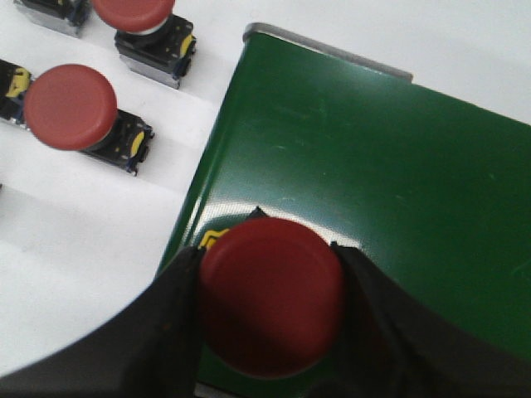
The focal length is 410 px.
[INFO] the red mushroom-cap button at (70,108) est. width: 0.04 meters
[INFO] the red mushroom-cap button at (70,108) camera depth: 0.17 meters
